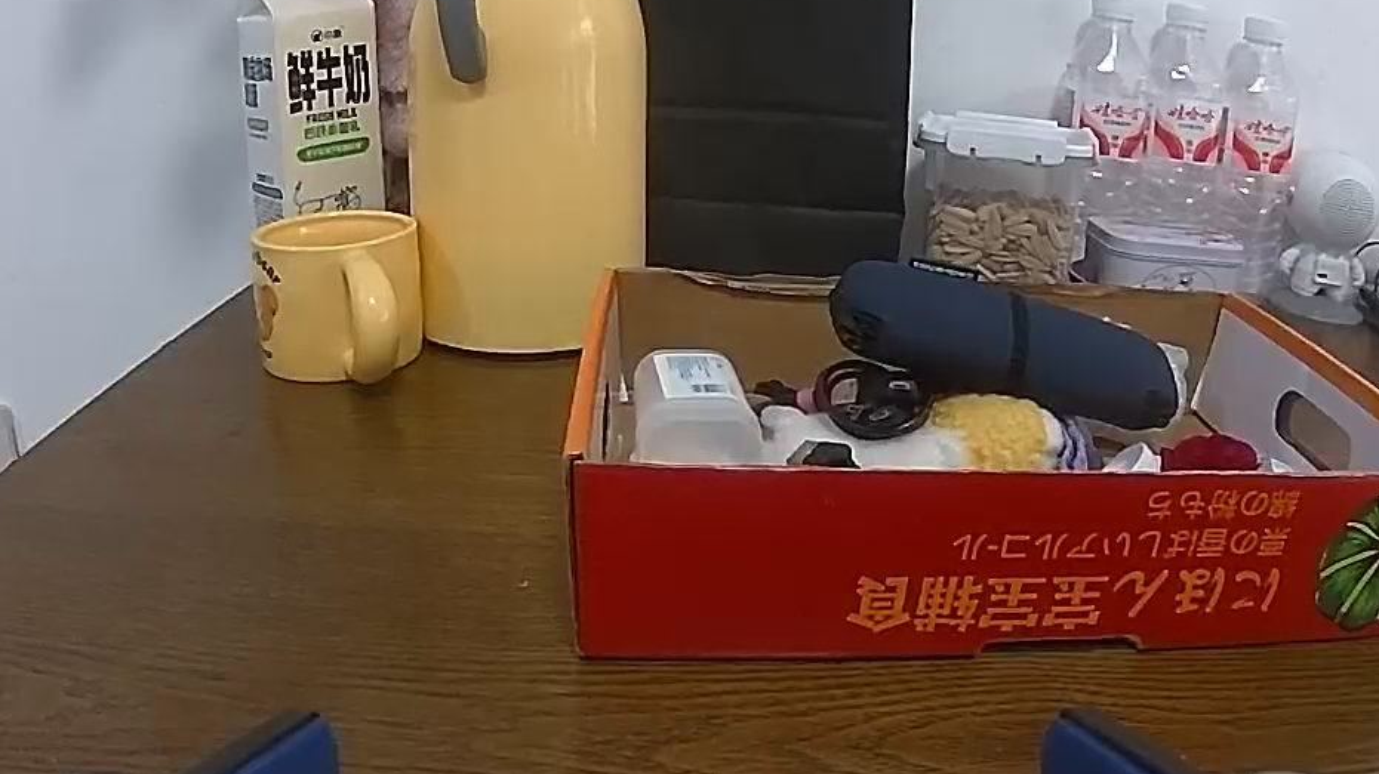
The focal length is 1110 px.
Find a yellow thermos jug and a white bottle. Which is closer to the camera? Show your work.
Yellow thermos jug: at (531, 74), depth ≈ 56.5 cm
White bottle: at (1262, 101), depth ≈ 73.9 cm
Depths: 56.5 < 73.9
Answer: yellow thermos jug
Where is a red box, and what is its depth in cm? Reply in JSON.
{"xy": [728, 563], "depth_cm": 33.5}
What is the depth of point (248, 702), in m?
0.325
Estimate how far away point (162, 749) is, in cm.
29.9
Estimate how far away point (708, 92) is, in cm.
70.4
